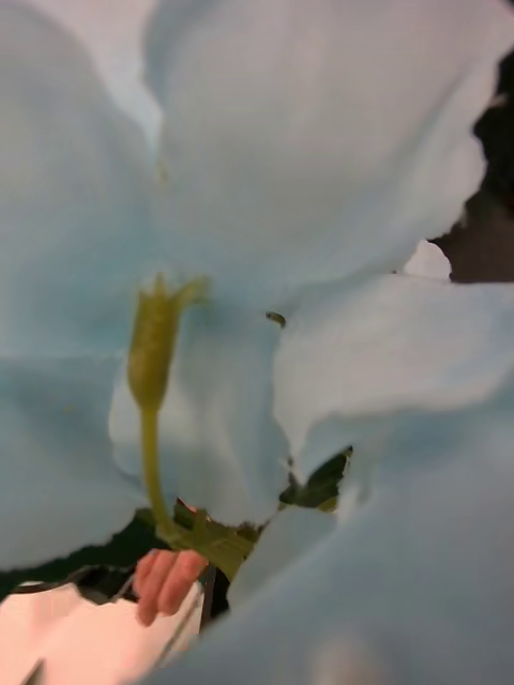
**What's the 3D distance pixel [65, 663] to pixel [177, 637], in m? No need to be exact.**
Approx. 0.19 m

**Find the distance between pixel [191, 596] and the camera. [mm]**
Approx. 512 mm

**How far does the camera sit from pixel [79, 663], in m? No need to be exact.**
Approx. 0.53 m

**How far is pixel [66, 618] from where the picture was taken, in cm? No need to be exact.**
Approx. 61 cm

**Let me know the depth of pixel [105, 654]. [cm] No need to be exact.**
Approx. 51 cm

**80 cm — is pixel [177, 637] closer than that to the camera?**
Yes

